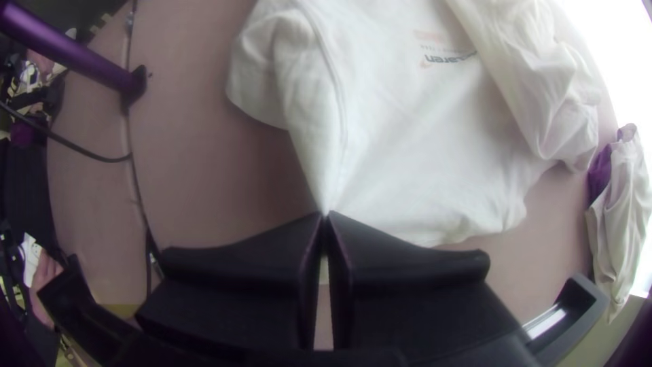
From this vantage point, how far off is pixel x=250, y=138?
18.9 centimetres or so.
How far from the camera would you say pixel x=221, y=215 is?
It's 18.3 centimetres away.
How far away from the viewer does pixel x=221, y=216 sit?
That's 18.3 centimetres.
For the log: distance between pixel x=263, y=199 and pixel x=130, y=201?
roughly 17.4 centimetres
